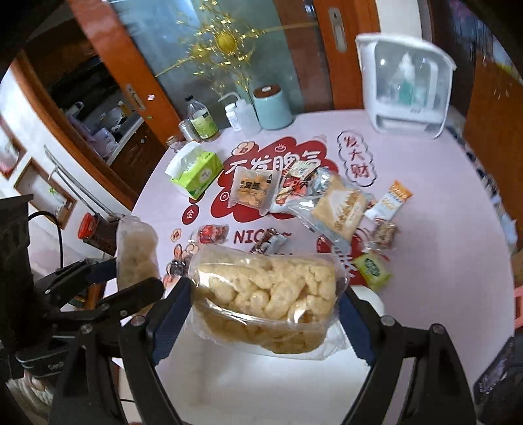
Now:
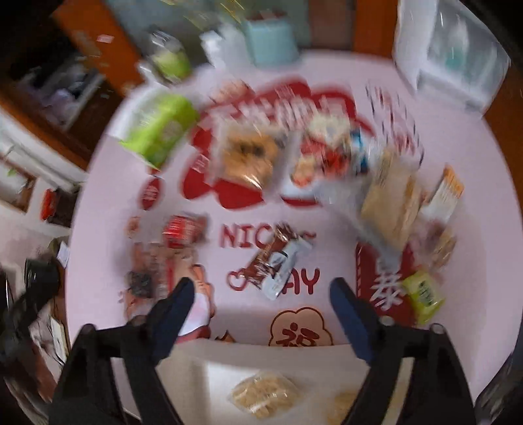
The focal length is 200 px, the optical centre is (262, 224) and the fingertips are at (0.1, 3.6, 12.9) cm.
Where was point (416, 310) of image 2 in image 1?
[367, 280]
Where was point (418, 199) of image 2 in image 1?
[364, 205]
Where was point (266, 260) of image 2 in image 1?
[259, 247]
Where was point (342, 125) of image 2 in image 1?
[312, 166]
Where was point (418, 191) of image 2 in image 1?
[364, 200]
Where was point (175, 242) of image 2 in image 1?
[206, 239]
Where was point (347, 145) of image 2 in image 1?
[314, 178]
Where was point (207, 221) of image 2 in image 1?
[226, 229]
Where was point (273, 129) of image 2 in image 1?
[268, 172]
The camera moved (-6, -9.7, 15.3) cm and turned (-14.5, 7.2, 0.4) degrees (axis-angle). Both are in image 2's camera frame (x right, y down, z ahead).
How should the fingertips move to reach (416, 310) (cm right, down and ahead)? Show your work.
In image 1: (367, 280)
Lens distortion: too large to triangulate
Estimated depth: about 18.5 cm
Right of the camera: about 20.2 cm
Down from the camera: about 11.2 cm
Offset = (right, down, depth) - fingertips = (20.2, 11.2, 18.5) - (0.1, 3.6, 12.9) = (20.1, 7.6, 5.6) cm
Between the fingers? no
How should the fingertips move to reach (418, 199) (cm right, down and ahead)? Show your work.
In image 1: (364, 205)
Lens distortion: too large to triangulate
Estimated depth: about 21.2 cm
Right of the camera: about 21.6 cm
Down from the camera: about -3.5 cm
Offset = (right, down, depth) - fingertips = (21.6, -3.5, 21.2) - (0.1, 3.6, 12.9) = (21.5, -7.1, 8.3) cm
Between the fingers? no
